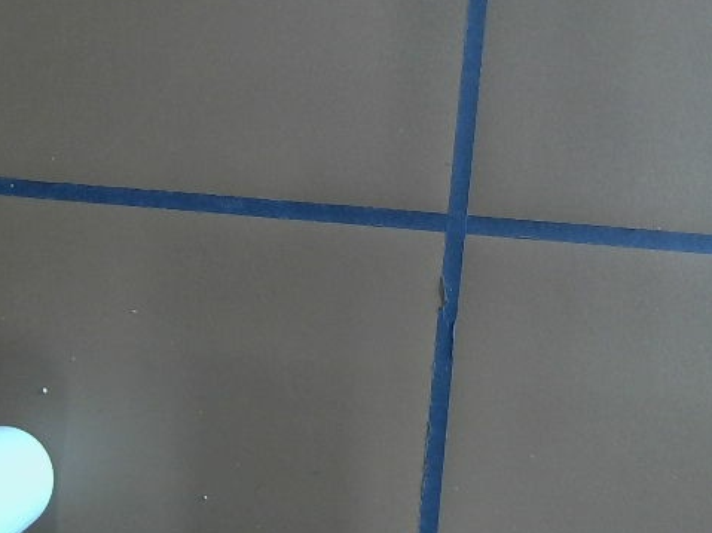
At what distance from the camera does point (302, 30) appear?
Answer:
Approximately 0.376 meters
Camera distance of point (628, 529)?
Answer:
Approximately 0.345 meters
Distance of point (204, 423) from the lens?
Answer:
Approximately 0.369 meters
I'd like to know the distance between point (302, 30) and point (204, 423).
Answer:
Approximately 0.219 meters
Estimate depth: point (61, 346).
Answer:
Approximately 0.379 meters
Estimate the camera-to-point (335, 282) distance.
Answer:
Approximately 0.367 meters
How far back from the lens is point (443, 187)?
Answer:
Approximately 0.364 meters
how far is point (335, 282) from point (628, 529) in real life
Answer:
Approximately 0.198 meters
